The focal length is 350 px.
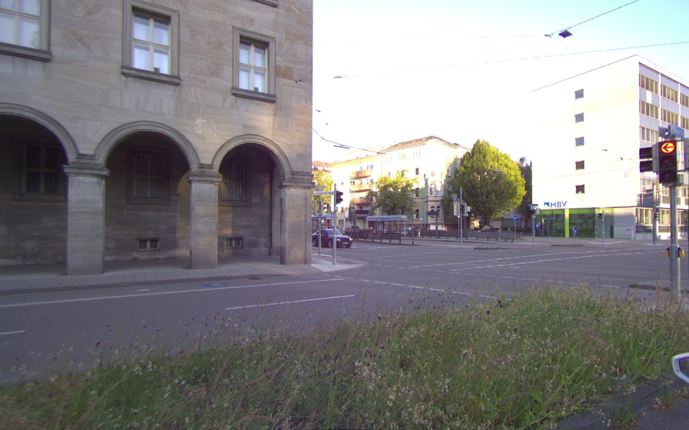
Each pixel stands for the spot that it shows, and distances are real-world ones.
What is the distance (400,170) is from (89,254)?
54868 mm

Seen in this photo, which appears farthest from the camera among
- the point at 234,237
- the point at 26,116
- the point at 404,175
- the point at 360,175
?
the point at 360,175

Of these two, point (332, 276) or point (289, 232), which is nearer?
point (332, 276)

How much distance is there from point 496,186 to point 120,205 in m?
55.0

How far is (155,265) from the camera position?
13.0 meters

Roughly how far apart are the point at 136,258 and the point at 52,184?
13.4ft

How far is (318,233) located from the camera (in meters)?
21.7

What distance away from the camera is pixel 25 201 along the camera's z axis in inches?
522

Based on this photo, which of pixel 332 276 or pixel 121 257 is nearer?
pixel 332 276

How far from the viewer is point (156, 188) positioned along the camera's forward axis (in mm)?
15657

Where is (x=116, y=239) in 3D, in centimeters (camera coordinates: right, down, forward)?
(-956, 89, 1465)

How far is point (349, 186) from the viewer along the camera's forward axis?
7850 centimetres

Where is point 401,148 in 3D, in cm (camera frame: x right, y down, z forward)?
(1040, -1281, 6807)

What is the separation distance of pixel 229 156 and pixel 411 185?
52.4m

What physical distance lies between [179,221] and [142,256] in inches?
80.9

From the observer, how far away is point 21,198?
13185 mm

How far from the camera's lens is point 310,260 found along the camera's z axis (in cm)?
1574

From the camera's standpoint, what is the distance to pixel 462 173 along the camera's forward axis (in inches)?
2265

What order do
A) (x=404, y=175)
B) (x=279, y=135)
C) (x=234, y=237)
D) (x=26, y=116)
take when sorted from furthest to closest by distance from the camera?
(x=404, y=175) → (x=234, y=237) → (x=279, y=135) → (x=26, y=116)

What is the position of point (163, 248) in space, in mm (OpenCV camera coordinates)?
(-8088, 1315, 15526)

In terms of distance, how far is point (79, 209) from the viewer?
445 inches

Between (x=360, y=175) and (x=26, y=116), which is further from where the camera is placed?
(x=360, y=175)

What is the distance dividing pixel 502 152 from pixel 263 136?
172 feet
